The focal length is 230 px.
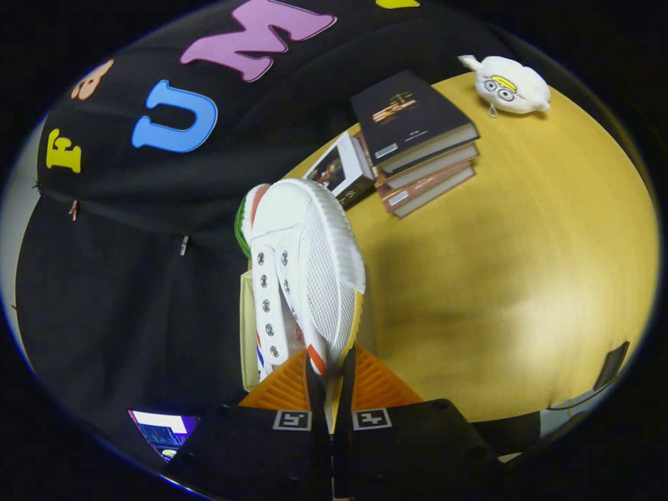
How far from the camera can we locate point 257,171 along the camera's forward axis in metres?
0.819

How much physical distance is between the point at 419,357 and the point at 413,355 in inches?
0.40

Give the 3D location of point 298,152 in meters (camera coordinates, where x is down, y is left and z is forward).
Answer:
(-0.417, 0.128, 0.762)

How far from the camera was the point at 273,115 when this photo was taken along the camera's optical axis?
59.5cm

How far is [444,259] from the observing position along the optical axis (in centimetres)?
32.6

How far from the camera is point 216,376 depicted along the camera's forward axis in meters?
0.840

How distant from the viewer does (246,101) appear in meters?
0.522

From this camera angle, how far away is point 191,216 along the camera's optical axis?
949 millimetres

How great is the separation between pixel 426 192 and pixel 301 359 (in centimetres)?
34.3

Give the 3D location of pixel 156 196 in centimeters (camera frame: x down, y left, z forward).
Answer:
(-29.5, 80.5, 78.4)

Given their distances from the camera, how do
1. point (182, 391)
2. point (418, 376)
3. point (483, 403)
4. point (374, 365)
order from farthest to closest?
point (182, 391) → point (418, 376) → point (483, 403) → point (374, 365)

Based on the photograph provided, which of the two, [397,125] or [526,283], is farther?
[397,125]

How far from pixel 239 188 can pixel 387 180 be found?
2.455 ft

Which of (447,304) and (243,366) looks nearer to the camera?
(447,304)

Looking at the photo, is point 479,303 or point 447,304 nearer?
point 479,303

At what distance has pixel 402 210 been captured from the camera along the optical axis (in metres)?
0.383

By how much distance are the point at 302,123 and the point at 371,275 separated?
607mm

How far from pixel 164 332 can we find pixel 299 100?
3.946ft

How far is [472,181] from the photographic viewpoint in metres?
0.317

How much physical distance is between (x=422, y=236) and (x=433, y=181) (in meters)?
0.108

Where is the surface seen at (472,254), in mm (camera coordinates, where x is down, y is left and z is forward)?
(4, -206, 296)

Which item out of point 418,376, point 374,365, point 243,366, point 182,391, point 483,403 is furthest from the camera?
point 182,391

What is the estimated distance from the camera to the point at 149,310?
2.518 ft
